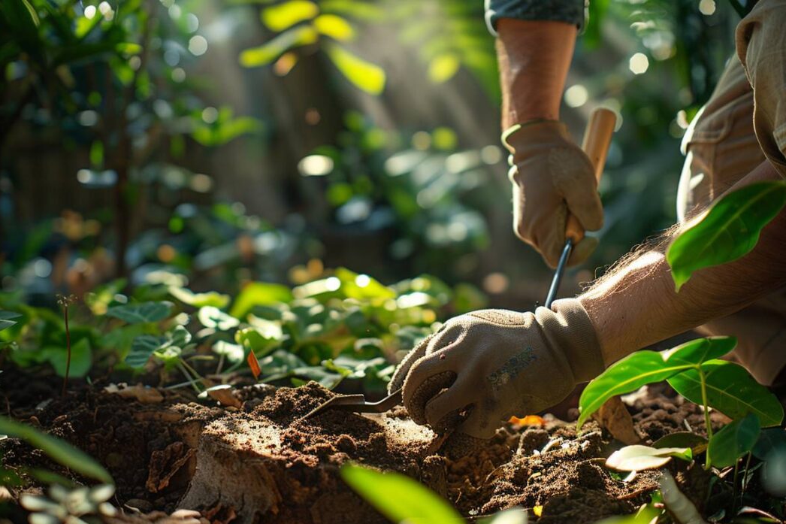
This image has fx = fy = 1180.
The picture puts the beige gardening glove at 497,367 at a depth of 0.987 m.
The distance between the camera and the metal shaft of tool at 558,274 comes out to 1.147 m.
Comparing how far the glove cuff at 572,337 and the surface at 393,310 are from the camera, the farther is the surface at 393,310.
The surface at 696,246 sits 0.825 m from the camera.
